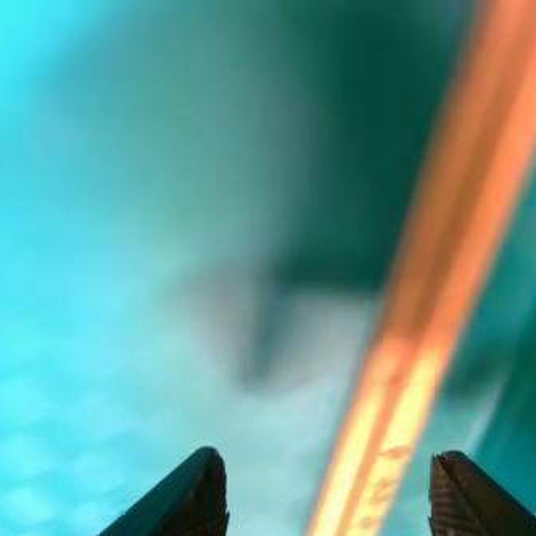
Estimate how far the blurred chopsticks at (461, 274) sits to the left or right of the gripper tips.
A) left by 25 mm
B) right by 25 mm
B)
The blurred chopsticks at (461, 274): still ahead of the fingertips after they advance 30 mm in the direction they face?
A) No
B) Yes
A)
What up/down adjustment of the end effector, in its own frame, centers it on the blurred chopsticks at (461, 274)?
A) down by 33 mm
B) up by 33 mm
B)
